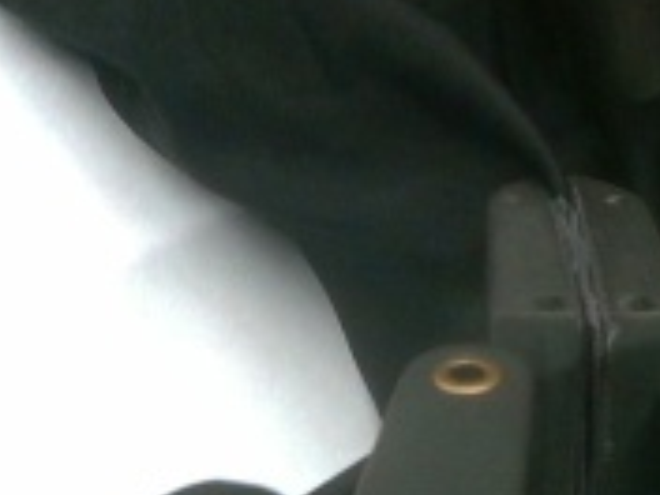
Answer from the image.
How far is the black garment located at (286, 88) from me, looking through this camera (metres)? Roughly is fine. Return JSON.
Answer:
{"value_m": 0.15}
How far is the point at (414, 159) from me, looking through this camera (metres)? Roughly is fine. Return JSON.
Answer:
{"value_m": 0.14}
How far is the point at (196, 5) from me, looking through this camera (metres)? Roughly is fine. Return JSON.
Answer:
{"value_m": 0.15}
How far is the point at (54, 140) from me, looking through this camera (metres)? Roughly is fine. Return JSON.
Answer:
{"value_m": 0.16}
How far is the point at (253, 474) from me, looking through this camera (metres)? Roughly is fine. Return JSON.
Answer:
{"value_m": 0.14}
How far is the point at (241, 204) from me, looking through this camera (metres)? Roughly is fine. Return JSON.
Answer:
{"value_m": 0.15}
